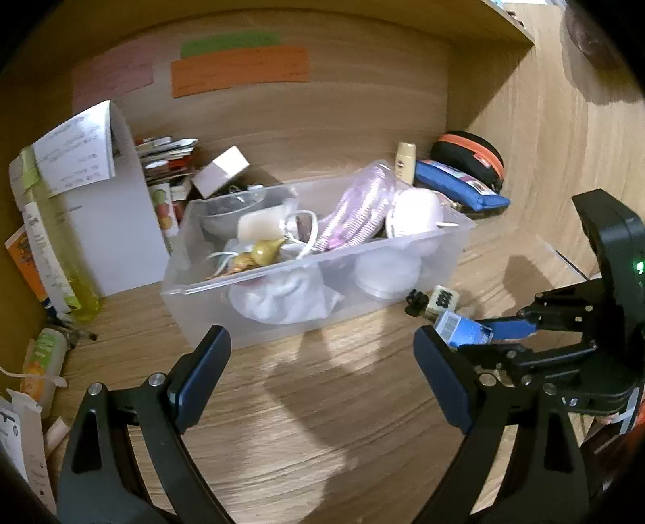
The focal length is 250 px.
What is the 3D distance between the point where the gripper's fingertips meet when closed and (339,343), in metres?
0.069

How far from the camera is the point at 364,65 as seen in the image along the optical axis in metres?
0.325

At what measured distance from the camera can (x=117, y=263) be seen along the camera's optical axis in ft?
0.725

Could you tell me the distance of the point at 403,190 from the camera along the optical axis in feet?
0.673

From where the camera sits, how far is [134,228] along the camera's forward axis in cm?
21.4

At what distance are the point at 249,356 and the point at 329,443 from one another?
92 mm

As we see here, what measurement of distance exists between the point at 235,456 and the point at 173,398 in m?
0.095

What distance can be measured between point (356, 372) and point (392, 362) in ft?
0.093

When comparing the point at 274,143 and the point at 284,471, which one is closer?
the point at 284,471

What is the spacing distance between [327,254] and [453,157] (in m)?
0.378

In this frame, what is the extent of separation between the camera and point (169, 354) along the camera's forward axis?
174mm

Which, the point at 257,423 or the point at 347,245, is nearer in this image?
the point at 257,423

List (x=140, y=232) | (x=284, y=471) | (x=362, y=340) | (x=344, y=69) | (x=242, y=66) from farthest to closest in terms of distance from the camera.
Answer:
(x=344, y=69)
(x=242, y=66)
(x=140, y=232)
(x=362, y=340)
(x=284, y=471)

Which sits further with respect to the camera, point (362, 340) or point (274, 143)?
point (274, 143)

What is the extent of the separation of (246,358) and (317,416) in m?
0.072

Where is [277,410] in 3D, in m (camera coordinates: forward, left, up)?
(0.143, 0.031, -0.100)

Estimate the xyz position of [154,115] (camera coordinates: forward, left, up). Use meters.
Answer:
(0.249, 0.243, 0.208)

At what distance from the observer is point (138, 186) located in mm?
194

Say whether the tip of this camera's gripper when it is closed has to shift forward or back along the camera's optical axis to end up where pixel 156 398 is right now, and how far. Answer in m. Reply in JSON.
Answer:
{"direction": "back", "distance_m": 0.075}

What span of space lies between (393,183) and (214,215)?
201mm

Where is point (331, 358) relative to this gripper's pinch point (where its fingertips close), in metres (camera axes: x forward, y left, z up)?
(0.048, -0.007, -0.040)

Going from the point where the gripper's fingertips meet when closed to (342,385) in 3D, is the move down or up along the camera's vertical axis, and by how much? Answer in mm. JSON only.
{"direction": "down", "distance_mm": 53}

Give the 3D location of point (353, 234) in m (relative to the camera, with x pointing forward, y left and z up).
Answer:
(0.215, -0.026, 0.022)

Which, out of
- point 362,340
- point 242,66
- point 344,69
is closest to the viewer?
point 362,340

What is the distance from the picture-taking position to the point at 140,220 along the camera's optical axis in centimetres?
21.3

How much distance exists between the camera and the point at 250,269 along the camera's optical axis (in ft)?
0.486

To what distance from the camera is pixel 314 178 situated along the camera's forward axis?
41.1cm
